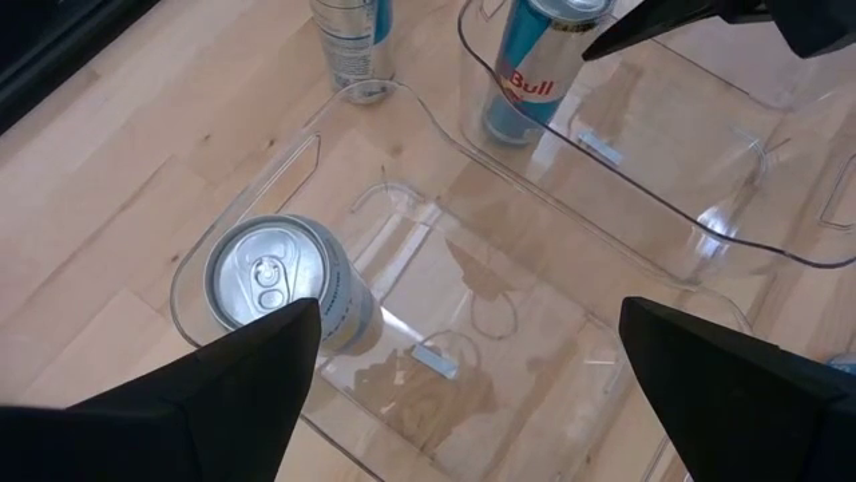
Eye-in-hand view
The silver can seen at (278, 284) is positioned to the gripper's left.
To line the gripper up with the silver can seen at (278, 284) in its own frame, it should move 7.8 cm to the left and 2.6 cm down.
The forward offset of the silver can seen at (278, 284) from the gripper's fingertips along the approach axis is 7.7 cm.
